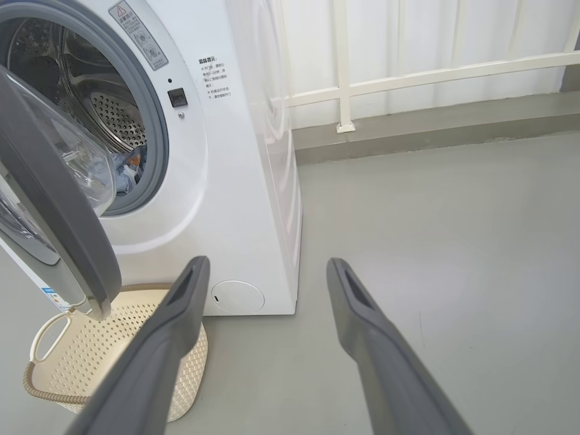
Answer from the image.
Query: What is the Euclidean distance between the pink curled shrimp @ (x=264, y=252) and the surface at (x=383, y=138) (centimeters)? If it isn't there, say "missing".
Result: missing
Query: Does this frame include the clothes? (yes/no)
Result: Yes
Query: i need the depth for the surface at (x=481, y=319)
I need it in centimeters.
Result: It's roughly 52.0 cm from the lens.
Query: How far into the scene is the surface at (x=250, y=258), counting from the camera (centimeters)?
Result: Estimated at 48.4 cm.
